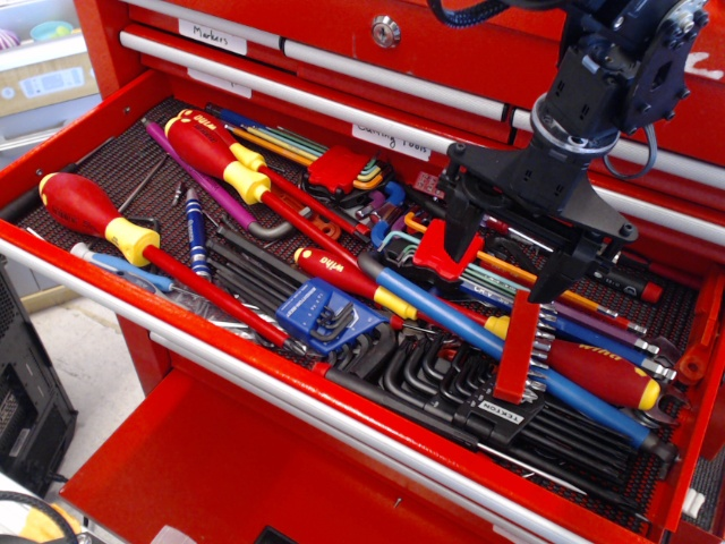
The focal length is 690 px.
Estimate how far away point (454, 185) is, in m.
0.36
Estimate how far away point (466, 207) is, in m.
0.35
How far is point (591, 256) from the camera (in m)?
0.34
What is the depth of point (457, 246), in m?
0.38
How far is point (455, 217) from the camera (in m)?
0.36
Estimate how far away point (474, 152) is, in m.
0.35
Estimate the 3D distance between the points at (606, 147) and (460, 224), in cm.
9.0
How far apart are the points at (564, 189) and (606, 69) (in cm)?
6.3
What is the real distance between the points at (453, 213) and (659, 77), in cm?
11.8
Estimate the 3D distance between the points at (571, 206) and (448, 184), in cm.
6.4
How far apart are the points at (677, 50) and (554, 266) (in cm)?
12.6
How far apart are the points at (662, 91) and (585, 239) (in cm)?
8.7
